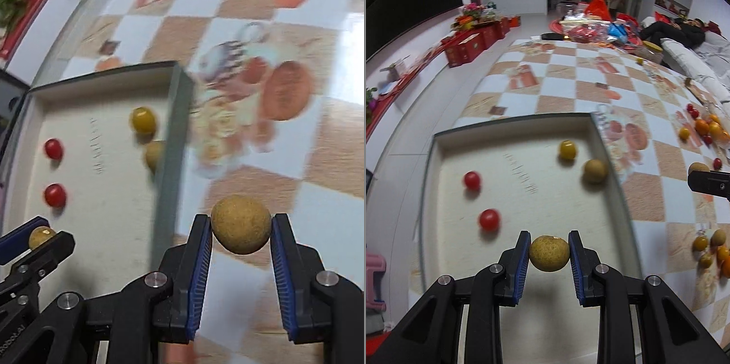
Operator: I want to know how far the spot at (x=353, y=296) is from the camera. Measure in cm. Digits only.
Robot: 6.2
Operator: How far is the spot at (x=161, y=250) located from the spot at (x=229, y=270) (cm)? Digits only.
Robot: 5.0
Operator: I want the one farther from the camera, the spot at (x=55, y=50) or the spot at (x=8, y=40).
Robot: spot at (x=55, y=50)
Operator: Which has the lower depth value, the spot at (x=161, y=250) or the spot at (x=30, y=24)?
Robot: spot at (x=161, y=250)
